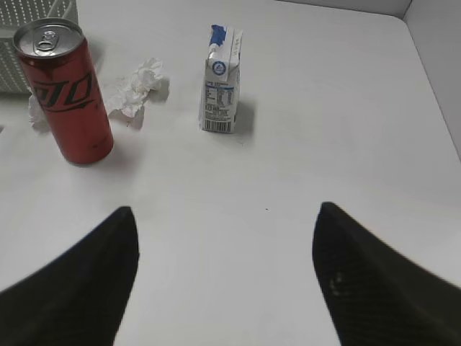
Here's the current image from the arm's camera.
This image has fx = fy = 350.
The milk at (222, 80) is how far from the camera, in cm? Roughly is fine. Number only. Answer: 36
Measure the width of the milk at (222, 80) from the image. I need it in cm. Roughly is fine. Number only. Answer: 4
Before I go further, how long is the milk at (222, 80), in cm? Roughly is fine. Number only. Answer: 12
